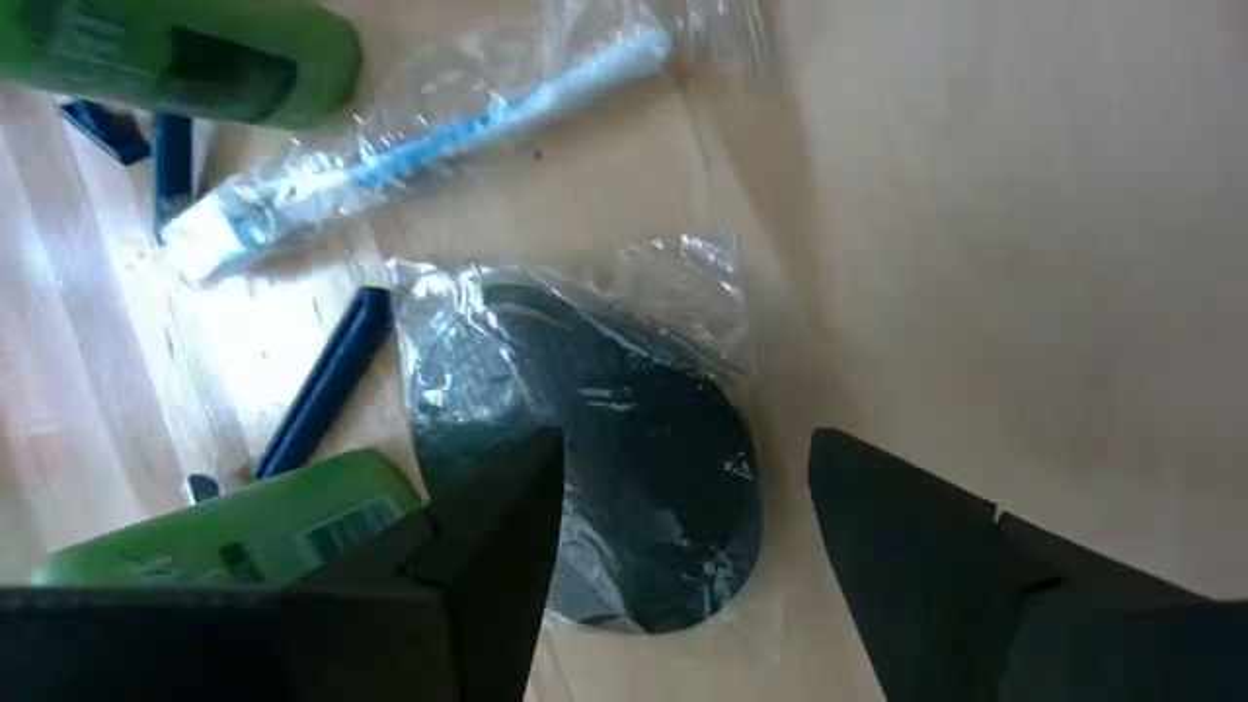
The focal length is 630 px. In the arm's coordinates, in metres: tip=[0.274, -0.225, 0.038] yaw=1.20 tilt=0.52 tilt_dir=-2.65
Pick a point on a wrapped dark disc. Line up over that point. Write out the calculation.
Wrapped dark disc: at (623, 468)
Spot straight below the gripper: (721, 447)
Offset right in the image ≈ -0.023 m
Offset up in the image ≈ -0.006 m
Image right, in the arm's axes = (cos(yaw), sin(yaw)) = (cos(1.20), sin(1.20)) = (0.362, 0.932)
Image up, in the arm's axes = (-sin(yaw), cos(yaw)) = (-0.932, 0.362)
Move = offset right × image right + offset up × image up = -0.023 × (0.362, 0.932) + (-0.006) × (-0.932, 0.362) = (-0.003, -0.024) m
New position = tip + move = (0.274, -0.225) + (-0.003, -0.024) = (0.271, -0.249) m
Length of the move = √((-0.003)² + (-0.024)²) = 0.024 m
Already lined up (within 0.02 m)? 0.024 ≥ 0.02, so no
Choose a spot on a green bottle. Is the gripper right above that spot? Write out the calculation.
Green bottle: at (215, 55)
Spot straight below the gripper: (721, 447)
Offset right in the image ≈ -0.105 m
Offset up in the image ≈ 0.086 m
Image right, in the arm's axes = (cos(yaw), sin(yaw)) = (cos(1.20), sin(1.20)) = (0.362, 0.932)
Image up, in the arm's axes = (-sin(yaw), cos(yaw)) = (-0.932, 0.362)
Move = offset right × image right + offset up × image up = -0.105 × (0.362, 0.932) + 0.086 × (-0.932, 0.362) = (-0.118, -0.067) m
New position = tip + move = (0.274, -0.225) + (-0.118, -0.067) = (0.156, -0.292) m
Length of the move = √((-0.118)² + (-0.067)²) = 0.136 m
Lined up (within 0.02 m)? 0.136 ≥ 0.02, so no
